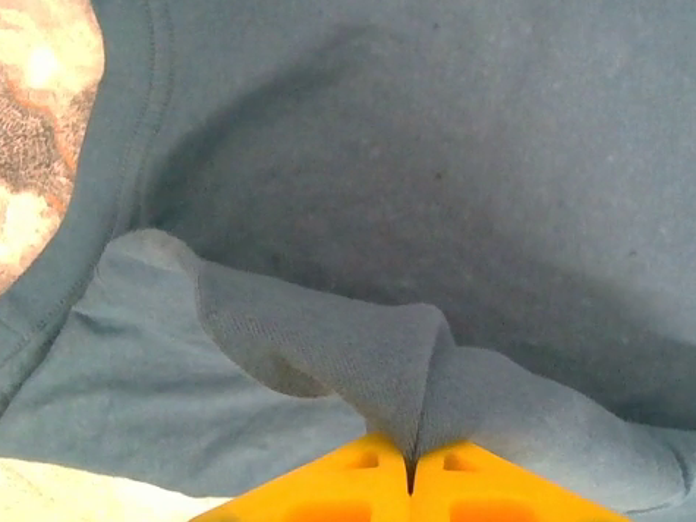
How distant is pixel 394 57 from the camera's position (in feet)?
0.755

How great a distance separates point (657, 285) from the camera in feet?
0.796

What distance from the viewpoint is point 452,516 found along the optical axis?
2.71 inches

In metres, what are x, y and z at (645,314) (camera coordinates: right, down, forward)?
(0.132, 0.024, 0.245)

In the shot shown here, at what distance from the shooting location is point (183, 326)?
0.221 meters

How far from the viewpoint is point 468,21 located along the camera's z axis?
22.8 cm

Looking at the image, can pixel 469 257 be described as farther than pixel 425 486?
Yes

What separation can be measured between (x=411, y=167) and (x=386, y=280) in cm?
4.8

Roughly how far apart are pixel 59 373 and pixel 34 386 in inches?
0.43

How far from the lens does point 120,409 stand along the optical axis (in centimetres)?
23.3

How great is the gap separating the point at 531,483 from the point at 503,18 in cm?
20.6

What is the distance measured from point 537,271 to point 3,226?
217 millimetres

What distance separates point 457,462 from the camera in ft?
0.264

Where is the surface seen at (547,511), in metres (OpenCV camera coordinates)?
(0.023, 0.029, 0.066)

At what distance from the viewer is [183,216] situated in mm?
233

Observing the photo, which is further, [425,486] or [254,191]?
[254,191]

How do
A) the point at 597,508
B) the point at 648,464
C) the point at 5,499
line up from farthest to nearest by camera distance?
the point at 5,499 > the point at 648,464 > the point at 597,508

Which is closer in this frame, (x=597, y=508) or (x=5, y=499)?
(x=597, y=508)

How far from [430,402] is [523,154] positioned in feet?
0.559

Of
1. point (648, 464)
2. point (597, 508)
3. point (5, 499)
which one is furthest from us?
point (5, 499)

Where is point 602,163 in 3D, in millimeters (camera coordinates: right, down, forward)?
(109, -42, 235)

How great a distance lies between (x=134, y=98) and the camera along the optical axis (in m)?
0.226
